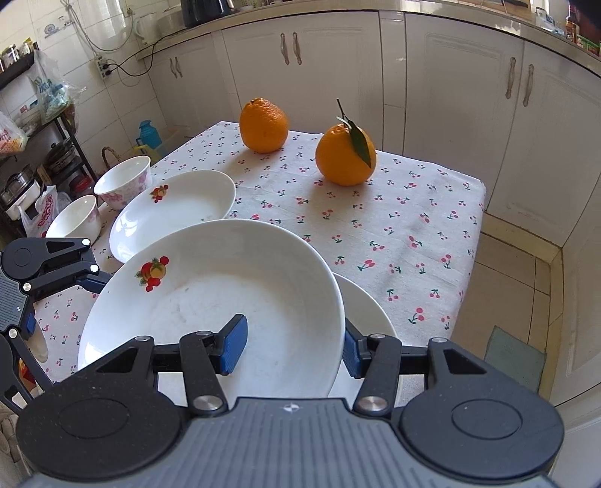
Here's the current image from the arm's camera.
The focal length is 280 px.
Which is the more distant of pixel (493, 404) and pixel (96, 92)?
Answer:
pixel (96, 92)
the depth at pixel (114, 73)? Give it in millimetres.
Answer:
1257 mm
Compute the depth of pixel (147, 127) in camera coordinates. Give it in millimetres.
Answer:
1495 mm
